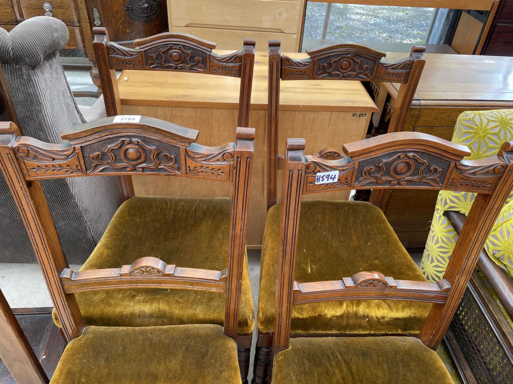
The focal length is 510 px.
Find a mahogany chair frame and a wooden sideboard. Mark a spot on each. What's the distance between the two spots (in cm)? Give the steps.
Mahogany chair frame: pixel (170, 60), depth ≈ 123.0 cm
Wooden sideboard: pixel (218, 123), depth ≈ 143.1 cm
Gap across the image ≈ 16.2 cm
Depth gap = 143.1 - 123.0 = 20.1 cm
Straight-line distance = √(gap across the image² + depth gap²) = √(16.2² + 20.1²) = 25.8 cm
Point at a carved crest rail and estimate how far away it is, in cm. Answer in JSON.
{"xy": [125, 153], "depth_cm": 84.9}
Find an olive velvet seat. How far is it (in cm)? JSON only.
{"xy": [170, 245], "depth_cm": 121.4}
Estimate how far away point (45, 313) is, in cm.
135.7
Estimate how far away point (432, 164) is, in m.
0.85
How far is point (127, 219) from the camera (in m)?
1.27
